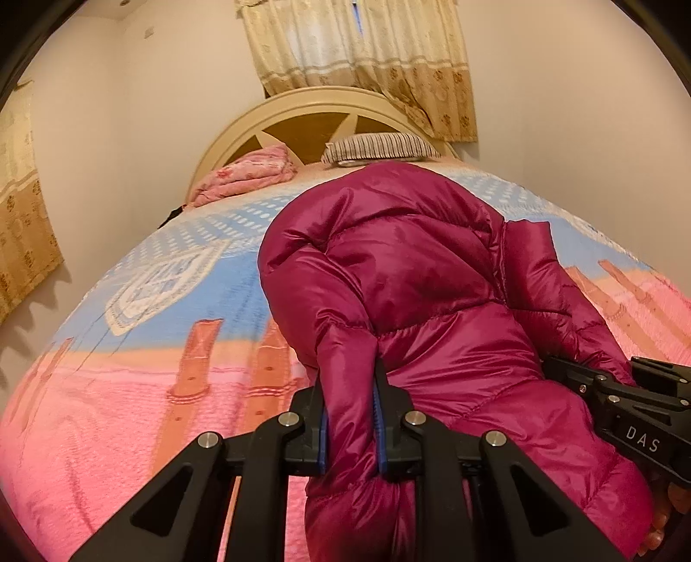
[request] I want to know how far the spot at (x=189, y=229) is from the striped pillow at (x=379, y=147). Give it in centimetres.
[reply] 101.8 cm
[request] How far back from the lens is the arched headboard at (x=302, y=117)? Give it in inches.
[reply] 53.9 in
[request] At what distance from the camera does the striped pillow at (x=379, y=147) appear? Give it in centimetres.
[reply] 124.3 cm
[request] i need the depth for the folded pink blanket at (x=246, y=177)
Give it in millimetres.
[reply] 1169 mm
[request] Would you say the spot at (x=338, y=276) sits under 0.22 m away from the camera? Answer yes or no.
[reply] Yes
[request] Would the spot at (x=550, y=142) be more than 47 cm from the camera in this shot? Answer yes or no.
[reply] Yes
